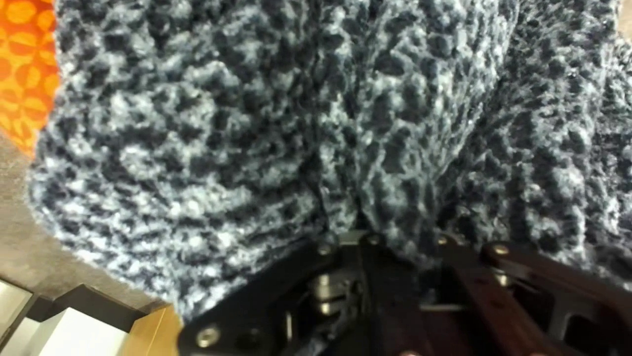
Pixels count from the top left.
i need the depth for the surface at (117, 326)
~222.8 centimetres
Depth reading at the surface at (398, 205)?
~11.9 centimetres
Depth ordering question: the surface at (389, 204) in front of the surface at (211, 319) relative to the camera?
nope
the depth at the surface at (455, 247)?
~12.1 centimetres
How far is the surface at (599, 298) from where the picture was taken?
~9.6 centimetres
